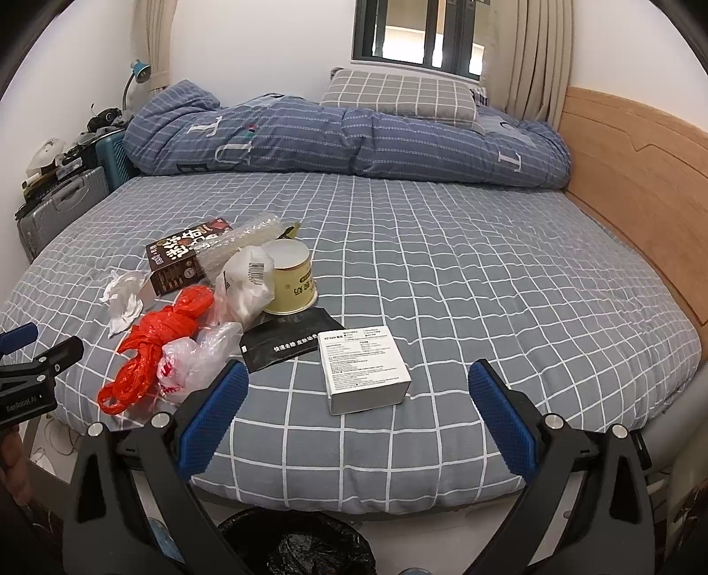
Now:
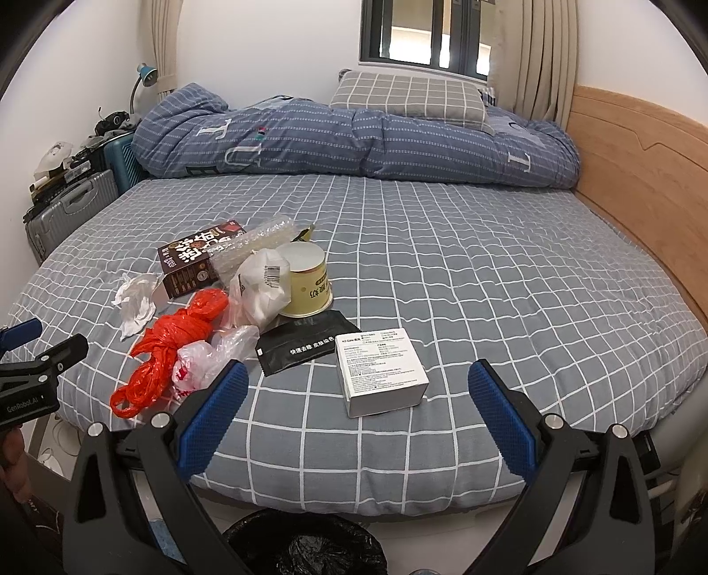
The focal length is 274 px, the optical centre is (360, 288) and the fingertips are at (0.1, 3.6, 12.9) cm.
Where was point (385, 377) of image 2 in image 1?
[367, 375]
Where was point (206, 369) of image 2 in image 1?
[190, 365]
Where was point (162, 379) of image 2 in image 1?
[148, 375]
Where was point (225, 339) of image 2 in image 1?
[208, 336]
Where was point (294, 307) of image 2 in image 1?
[277, 304]
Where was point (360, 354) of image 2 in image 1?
[342, 351]
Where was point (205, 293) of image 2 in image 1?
[191, 290]
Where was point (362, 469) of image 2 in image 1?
[344, 466]
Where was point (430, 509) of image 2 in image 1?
[415, 508]
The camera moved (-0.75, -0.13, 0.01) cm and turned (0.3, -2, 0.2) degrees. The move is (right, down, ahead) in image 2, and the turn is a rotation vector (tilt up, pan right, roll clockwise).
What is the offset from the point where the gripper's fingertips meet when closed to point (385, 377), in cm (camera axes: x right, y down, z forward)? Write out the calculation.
Same point in image 1: (367, 375)
Lens distortion: small
Corrected for the turn = (367, 375) rotated by (-0.3, 2, -0.2) degrees = (377, 377)
Parallax in x = 377 - 385 = -8 px, too small to triangulate
Depth by eye ≈ 22.1 cm
Right of the camera ≈ 2.1 cm
Down from the camera ≈ 7.5 cm
From the fingertips = (right, down, depth) - fingertips = (2.1, 7.5, 22.1) - (0.1, 3.6, 12.9) = (2.0, 3.9, 9.2) cm
Between the fingers? no
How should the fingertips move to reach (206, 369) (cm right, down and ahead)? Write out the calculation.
Same point in image 1: (190, 365)
Lens distortion: too large to triangulate
Depth by eye ≈ 21.0 cm
Right of the camera ≈ -13.8 cm
Down from the camera ≈ 7.3 cm
From the fingertips = (right, down, depth) - fingertips = (-13.8, 7.3, 21.0) - (0.1, 3.6, 12.9) = (-13.9, 3.7, 8.1) cm
Between the fingers? no
